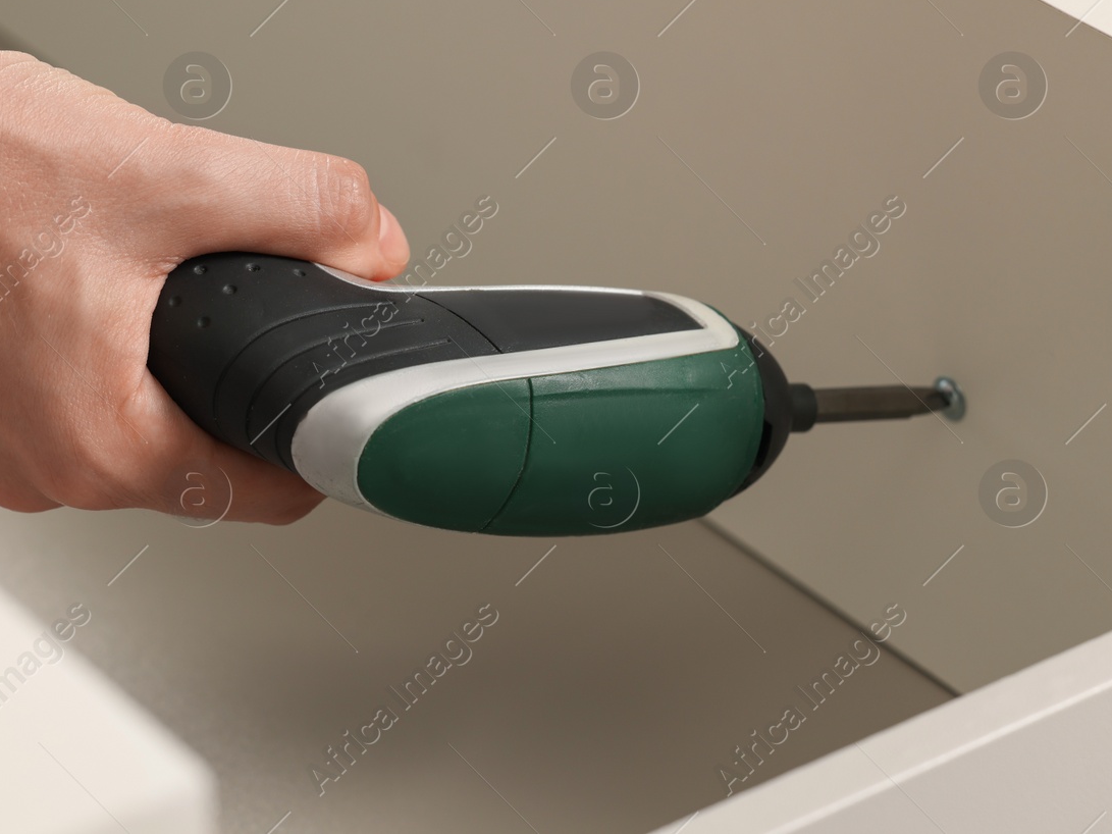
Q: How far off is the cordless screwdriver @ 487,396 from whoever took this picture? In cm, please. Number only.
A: 39.3
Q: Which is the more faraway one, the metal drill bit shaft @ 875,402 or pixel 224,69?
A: pixel 224,69
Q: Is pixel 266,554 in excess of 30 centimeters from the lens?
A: Yes.
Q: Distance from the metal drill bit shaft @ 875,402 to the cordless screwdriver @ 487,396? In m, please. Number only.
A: 0.142
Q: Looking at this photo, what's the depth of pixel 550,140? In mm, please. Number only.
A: 569
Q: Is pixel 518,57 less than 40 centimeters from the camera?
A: No.
